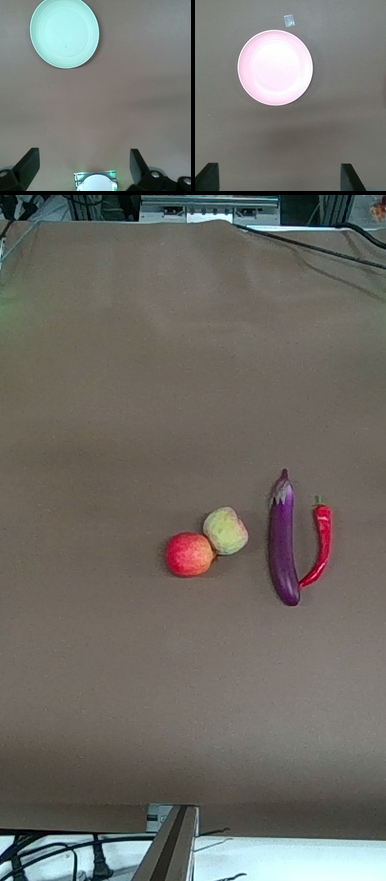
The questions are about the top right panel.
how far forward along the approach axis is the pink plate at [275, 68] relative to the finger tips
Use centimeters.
40.0

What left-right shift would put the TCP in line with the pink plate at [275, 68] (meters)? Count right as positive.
-0.040

